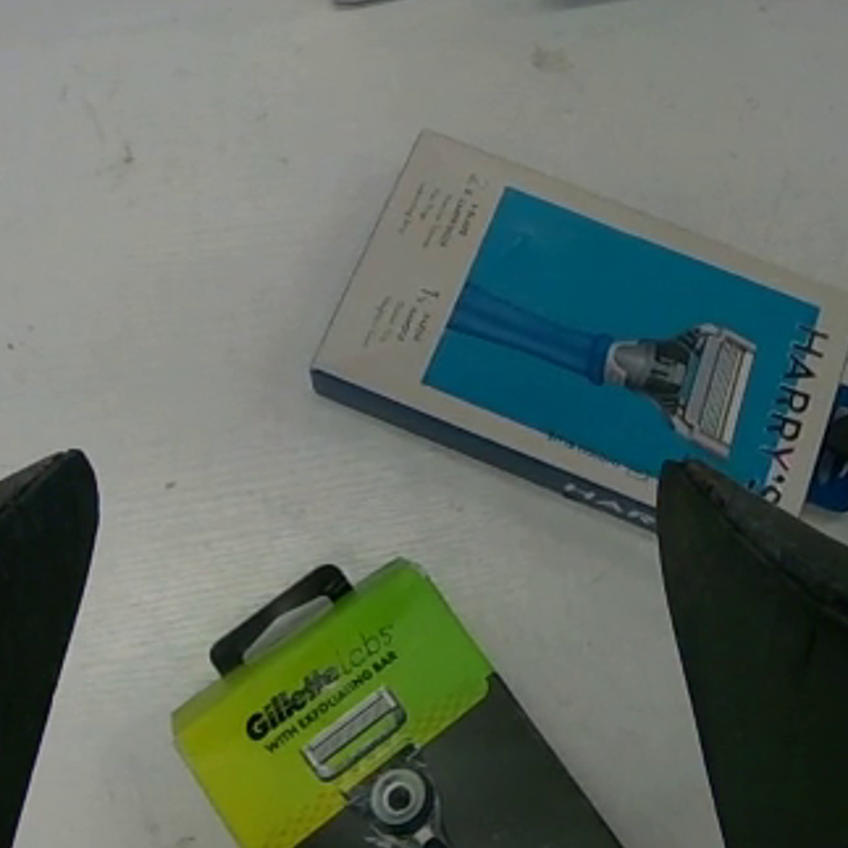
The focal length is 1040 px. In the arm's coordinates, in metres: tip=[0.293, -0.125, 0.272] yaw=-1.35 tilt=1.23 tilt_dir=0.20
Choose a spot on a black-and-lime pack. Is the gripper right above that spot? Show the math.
Black-and-lime pack: at (371, 723)
Where the gripper would land: (372, 617)
Gap right in the image ≈ 0.001 m
Gap up in the image ≈ -0.034 m
Image right, in the arm's axes = (cos(yaw), sin(yaw)) = (cos(-1.35), sin(-1.35)) = (0.219, -0.976)
Image up, in the arm's axes = (-sin(yaw), cos(yaw)) = (0.976, 0.219)
Move = gap right · image right + gap up · image up = 0.001 · (0.219, -0.976) + (-0.034) · (0.976, 0.219) = (-0.033, -0.008) m
Goal = tip + move = (0.293, -0.125) + (-0.033, -0.008) = (0.260, -0.133) m
Length of the move = √((-0.033)² + (-0.008)²) = 0.034 m
Lined up (within 0.02 m)? 0.034 ≥ 0.02, so no
